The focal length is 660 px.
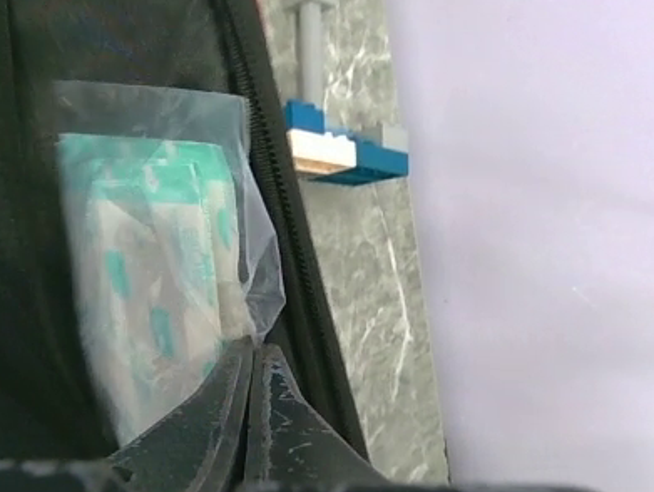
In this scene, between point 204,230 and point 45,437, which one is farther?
point 45,437

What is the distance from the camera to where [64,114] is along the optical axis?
16.4 centimetres

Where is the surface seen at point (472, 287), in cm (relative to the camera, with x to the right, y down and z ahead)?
(14.4, 4.1, 66.1)

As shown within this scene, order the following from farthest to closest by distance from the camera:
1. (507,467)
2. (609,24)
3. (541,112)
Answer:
(507,467) → (541,112) → (609,24)

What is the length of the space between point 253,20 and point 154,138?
3.5cm

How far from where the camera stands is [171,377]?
150 millimetres

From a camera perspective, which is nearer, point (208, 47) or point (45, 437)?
point (208, 47)

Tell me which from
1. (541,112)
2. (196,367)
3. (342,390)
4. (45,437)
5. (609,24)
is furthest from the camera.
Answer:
(541,112)

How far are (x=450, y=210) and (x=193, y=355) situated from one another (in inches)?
21.45

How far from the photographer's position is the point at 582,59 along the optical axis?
558mm

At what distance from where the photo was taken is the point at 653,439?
0.555m

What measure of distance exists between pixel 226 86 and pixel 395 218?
489 mm

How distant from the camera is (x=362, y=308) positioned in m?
0.595

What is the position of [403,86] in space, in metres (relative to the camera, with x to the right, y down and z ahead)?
(0.078, -0.163, 0.685)

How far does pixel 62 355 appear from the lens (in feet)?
0.600

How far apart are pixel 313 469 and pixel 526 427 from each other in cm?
61.2

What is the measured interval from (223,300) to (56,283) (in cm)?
6.1

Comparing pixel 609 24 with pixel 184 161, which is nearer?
pixel 184 161

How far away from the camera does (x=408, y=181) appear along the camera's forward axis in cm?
69.8

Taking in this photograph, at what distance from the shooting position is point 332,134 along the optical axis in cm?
50.9

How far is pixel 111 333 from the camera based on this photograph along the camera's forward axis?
6.08 inches

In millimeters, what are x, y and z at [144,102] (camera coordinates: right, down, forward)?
(-44, -34, 155)

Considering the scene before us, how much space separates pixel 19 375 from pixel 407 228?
0.481 metres
